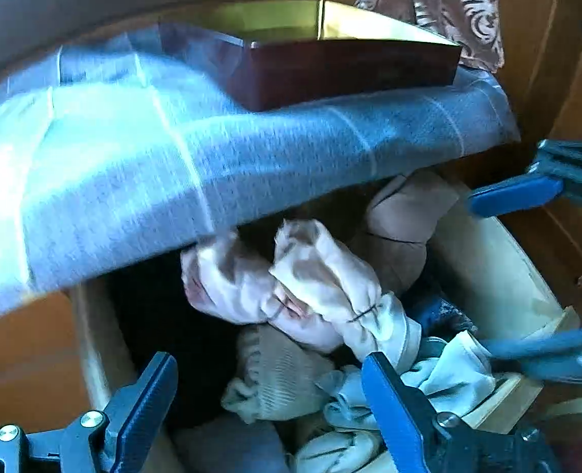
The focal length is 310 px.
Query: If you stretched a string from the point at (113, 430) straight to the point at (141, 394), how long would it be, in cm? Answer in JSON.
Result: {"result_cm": 1.8}
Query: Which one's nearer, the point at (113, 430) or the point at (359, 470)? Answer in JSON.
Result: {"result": "point at (113, 430)"}
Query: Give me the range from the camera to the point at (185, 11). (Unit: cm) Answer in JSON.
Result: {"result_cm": 36.5}
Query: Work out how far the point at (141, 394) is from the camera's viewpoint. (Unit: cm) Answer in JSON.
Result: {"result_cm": 7.8}
